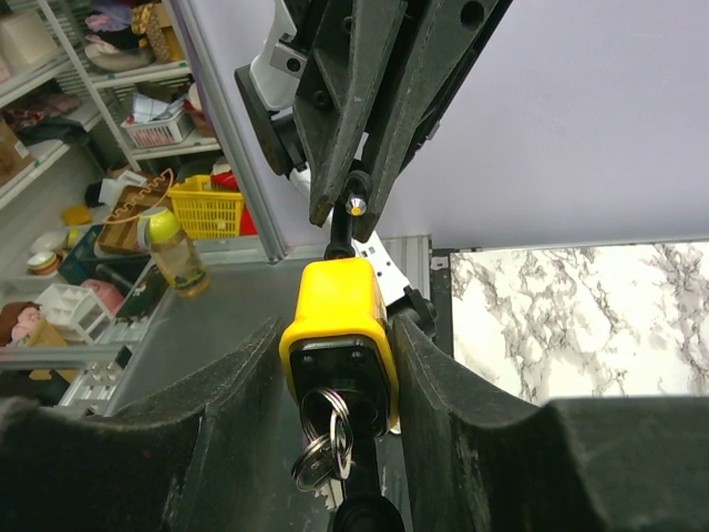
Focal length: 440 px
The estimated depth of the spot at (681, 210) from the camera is 0.72 metres.
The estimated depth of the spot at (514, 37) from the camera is 0.58 metres.
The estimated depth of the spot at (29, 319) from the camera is 1.59 metres.
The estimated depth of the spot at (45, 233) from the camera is 2.28 metres.
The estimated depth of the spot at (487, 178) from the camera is 0.73 metres.
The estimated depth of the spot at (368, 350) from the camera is 0.11 metres.
